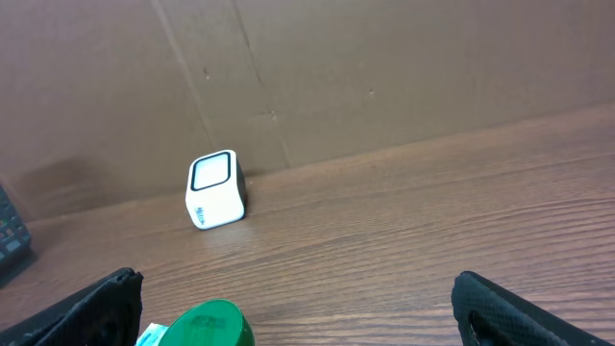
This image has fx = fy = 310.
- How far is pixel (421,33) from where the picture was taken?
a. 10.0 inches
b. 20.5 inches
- b
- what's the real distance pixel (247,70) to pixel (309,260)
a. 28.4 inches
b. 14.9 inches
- b
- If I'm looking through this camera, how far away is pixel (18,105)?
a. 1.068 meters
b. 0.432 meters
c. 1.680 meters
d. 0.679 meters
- d
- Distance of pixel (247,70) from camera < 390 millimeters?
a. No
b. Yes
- a
